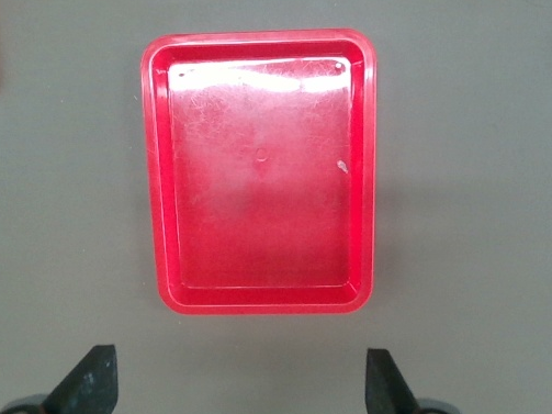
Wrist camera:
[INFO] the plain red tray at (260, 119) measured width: 26.1 cm
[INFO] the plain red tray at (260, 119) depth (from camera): 51.0 cm
